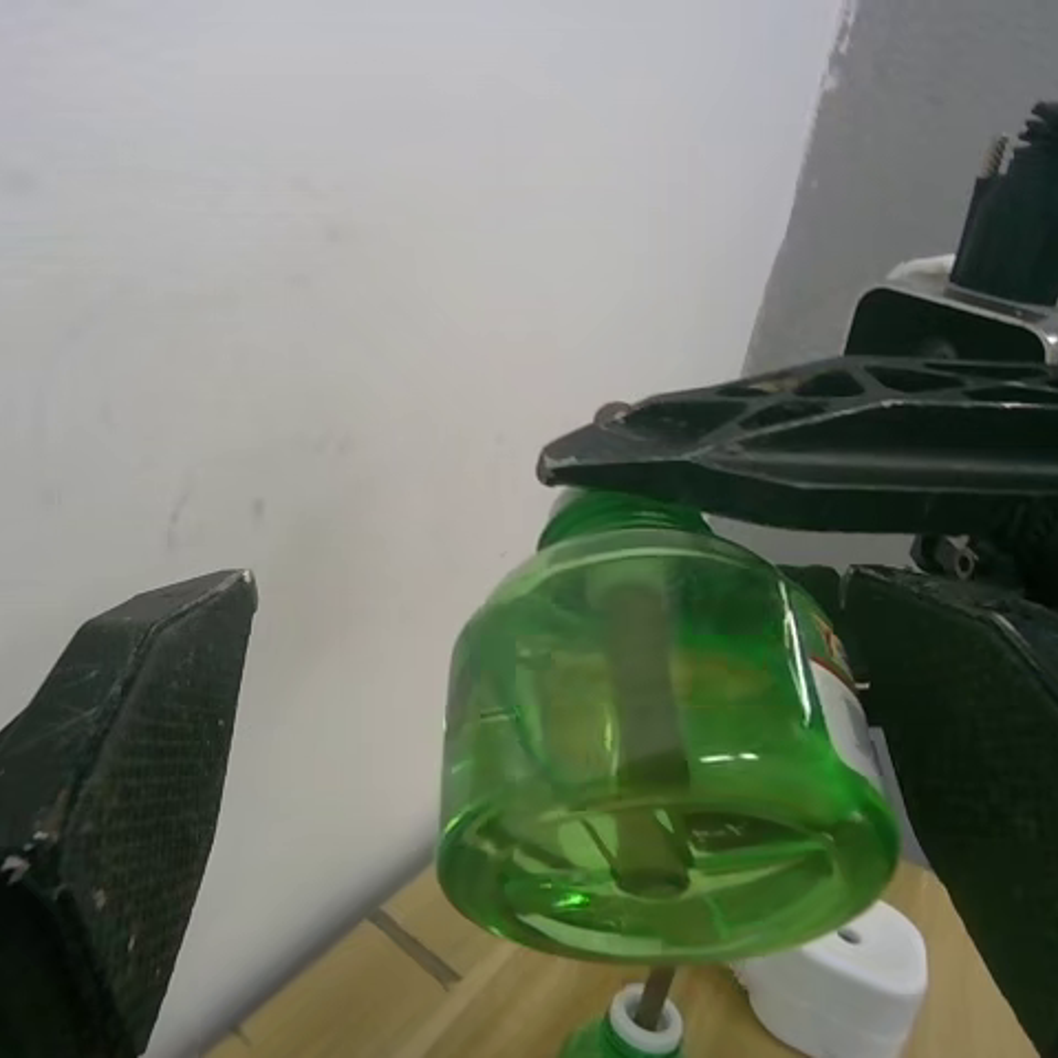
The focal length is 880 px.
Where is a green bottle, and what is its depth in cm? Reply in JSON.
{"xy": [664, 799], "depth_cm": 8.0}
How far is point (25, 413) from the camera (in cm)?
23.2
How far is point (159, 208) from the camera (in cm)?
25.3
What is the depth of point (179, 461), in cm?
28.4
